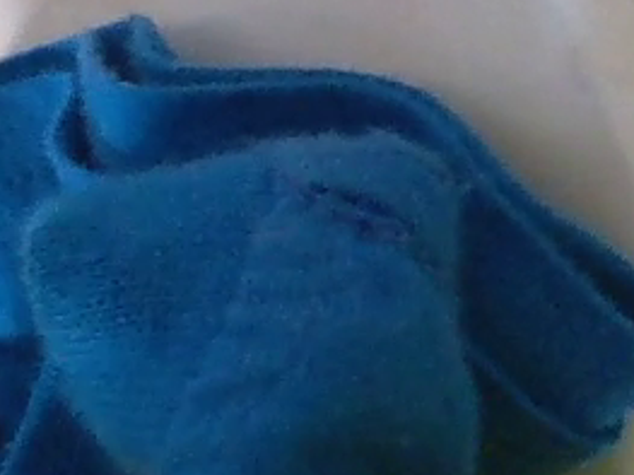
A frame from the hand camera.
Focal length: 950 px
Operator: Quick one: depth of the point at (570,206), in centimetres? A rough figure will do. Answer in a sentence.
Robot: The point at (570,206) lies at roughly 8 cm from the camera.
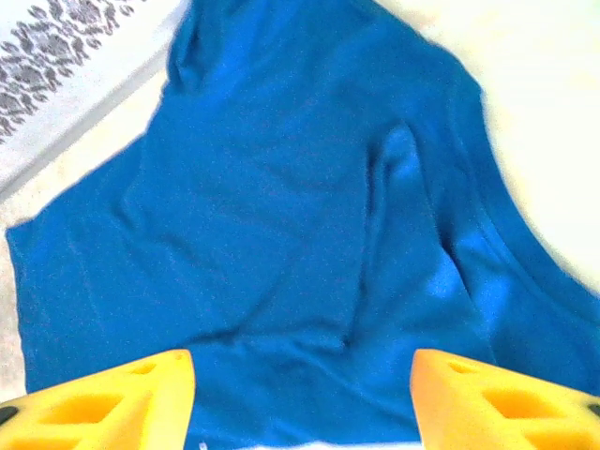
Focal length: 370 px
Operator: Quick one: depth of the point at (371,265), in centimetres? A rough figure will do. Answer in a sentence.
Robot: The point at (371,265) lies at roughly 27 cm from the camera.
